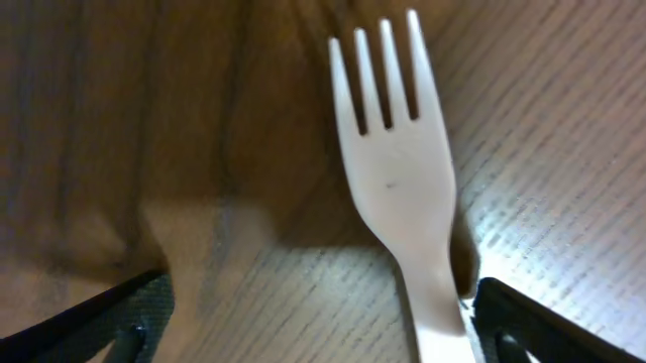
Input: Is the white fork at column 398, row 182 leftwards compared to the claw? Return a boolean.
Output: false
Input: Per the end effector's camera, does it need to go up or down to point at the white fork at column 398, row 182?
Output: up
